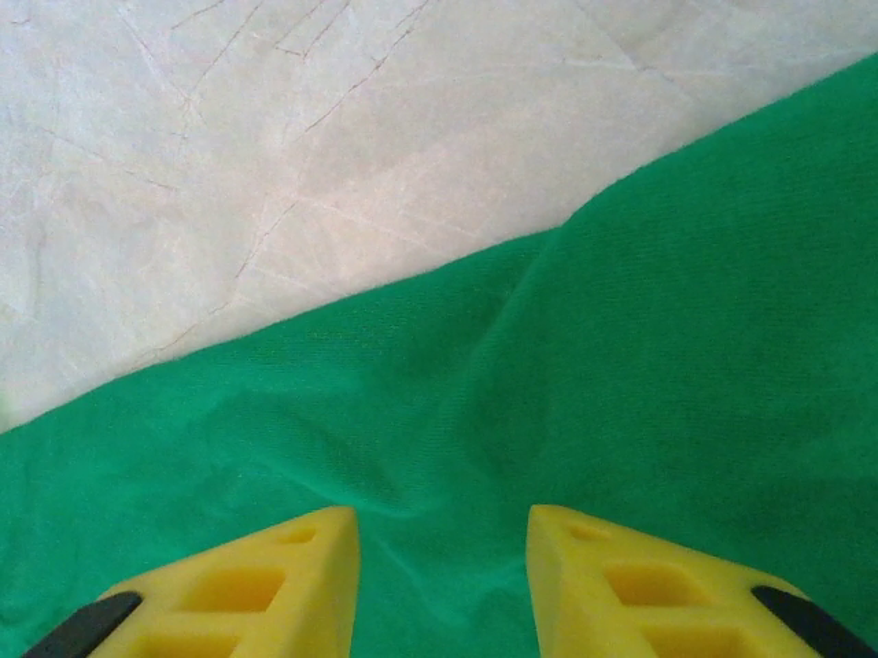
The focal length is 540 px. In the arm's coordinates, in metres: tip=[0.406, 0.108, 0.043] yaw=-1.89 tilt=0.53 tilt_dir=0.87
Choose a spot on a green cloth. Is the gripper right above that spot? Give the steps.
Green cloth: pixel (653, 363)
Where the gripper would land: (490, 477)
Error right in the image ≈ 0.029 m
Error up in the image ≈ 0.030 m
Image right, in the arm's axes = (cos(yaw), sin(yaw)) = (cos(-1.89), sin(-1.89)) = (-0.314, -0.949)
Image up, in the arm's axes = (-sin(yaw), cos(yaw)) = (0.949, -0.314)
Move = error right × image right + error up × image up = 0.029 × (-0.314, -0.949) + 0.030 × (0.949, -0.314) = (0.019, -0.037) m
Goal = tip + move = (0.406, 0.108) + (0.019, -0.037) = (0.425, 0.071) m
Length of the move = √(0.019² + (-0.037)²) = 0.042 m
Lined up (within 0.02 m)? 0.042 ≥ 0.02, so no
